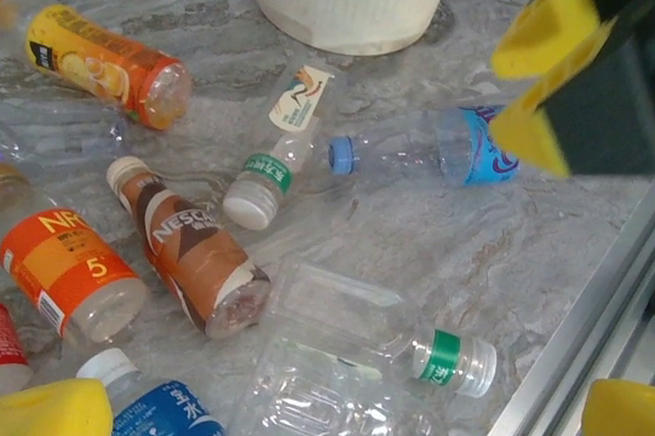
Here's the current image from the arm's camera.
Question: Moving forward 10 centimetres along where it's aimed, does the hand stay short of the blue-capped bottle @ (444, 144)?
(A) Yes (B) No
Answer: (A)

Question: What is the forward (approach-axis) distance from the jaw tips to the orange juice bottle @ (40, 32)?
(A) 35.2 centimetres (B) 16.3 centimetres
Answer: (A)

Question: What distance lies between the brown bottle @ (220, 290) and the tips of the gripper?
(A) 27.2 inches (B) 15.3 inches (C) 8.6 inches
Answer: (C)

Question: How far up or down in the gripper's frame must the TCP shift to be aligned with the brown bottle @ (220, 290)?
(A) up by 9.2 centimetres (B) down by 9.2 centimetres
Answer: (B)

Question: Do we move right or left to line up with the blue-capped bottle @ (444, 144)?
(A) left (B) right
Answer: (B)

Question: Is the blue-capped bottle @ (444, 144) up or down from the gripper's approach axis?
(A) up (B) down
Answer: (B)

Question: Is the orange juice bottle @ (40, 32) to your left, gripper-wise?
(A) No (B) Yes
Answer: (B)

